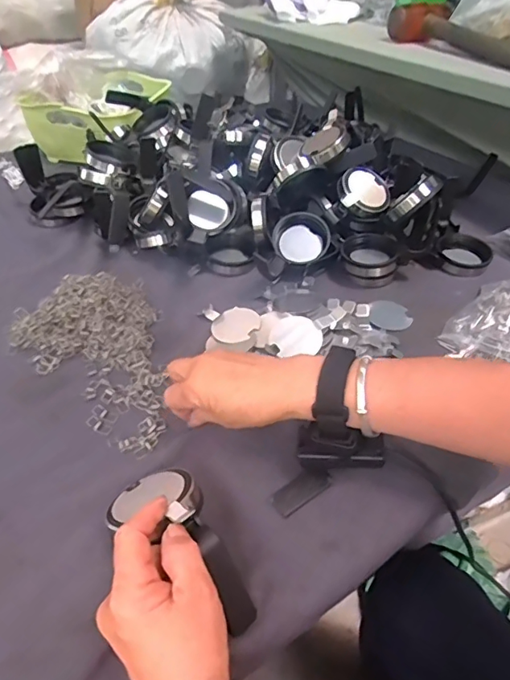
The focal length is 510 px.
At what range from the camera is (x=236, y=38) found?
1.171m

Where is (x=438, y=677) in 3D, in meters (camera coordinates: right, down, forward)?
(0.158, 0.291, 0.436)

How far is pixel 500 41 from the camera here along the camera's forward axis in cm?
73.6

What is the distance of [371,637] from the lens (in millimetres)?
460

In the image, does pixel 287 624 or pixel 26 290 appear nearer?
pixel 287 624

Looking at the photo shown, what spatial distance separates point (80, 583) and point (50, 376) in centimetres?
21.8

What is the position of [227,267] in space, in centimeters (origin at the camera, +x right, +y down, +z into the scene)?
(-3.6, -9.4, 65.4)

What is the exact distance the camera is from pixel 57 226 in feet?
2.432

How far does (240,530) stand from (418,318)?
32.6 cm

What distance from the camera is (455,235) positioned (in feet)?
2.265

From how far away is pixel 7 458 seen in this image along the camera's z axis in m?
0.443

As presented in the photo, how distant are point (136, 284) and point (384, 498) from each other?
373 millimetres

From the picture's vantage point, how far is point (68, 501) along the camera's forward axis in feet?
1.349

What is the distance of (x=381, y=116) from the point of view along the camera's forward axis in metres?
0.986

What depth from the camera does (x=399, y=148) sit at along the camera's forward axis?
104.7 centimetres

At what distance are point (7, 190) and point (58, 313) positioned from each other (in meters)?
0.408

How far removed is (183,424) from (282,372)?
0.389 feet

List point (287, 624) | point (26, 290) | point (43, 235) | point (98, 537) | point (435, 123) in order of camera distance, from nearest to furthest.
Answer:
point (287, 624), point (98, 537), point (26, 290), point (43, 235), point (435, 123)

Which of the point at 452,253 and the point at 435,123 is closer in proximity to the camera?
the point at 452,253

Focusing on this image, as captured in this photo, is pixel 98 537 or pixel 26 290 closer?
pixel 98 537

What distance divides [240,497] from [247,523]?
0.91 inches

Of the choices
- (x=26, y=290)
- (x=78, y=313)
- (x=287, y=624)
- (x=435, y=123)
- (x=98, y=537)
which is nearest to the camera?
(x=287, y=624)

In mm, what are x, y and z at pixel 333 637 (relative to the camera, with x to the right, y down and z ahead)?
(114, 434, 737)
